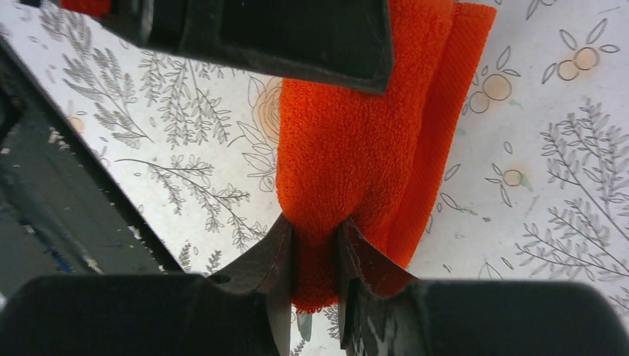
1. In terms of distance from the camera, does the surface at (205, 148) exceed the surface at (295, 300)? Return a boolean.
True
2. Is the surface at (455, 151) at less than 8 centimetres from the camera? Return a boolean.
False
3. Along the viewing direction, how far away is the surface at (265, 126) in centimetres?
17.2 centimetres
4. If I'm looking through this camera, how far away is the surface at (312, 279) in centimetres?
12.4 centimetres
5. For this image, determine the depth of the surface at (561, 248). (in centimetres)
15.2 centimetres
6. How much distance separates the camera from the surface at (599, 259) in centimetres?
15.0 centimetres
